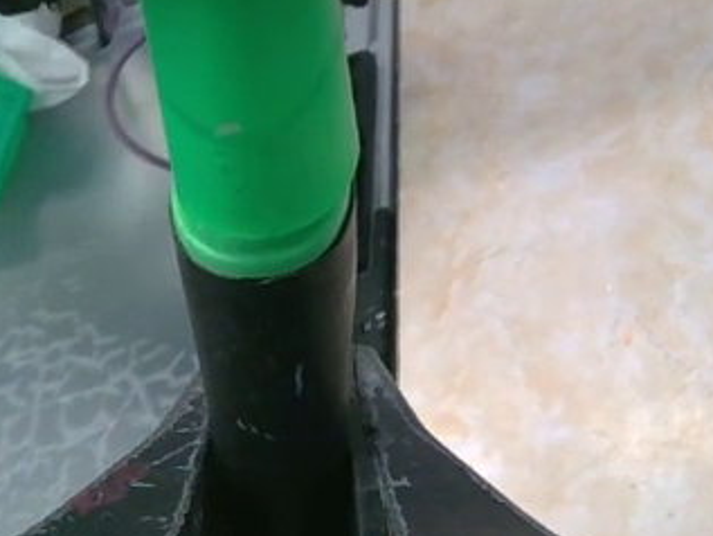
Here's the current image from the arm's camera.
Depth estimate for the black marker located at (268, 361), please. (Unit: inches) 3.7 inches.
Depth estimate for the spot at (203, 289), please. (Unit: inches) 3.6 inches.
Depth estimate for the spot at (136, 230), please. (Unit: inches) 28.6 inches.
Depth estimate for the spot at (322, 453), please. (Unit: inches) 4.1 inches.
